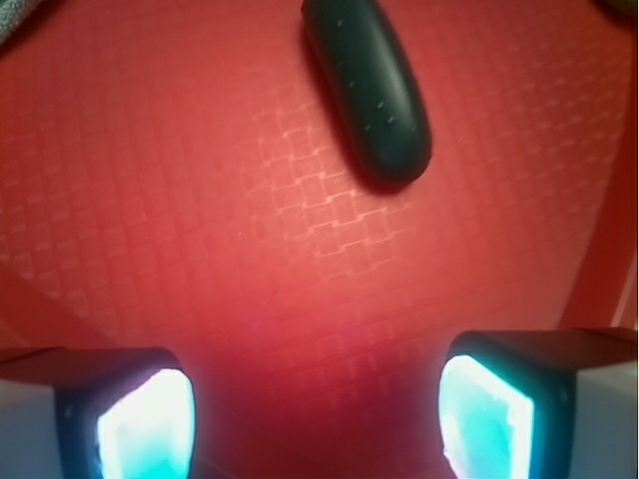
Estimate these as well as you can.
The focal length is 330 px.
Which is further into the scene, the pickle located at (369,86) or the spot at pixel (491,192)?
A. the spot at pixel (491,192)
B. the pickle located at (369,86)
A
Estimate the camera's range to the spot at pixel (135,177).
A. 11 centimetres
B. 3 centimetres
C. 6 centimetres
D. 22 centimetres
A
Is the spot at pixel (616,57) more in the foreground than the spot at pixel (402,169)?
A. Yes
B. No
B
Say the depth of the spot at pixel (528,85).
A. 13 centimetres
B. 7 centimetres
A
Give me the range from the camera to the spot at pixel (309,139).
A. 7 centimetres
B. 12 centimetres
B
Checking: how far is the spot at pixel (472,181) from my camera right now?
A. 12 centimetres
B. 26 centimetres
A
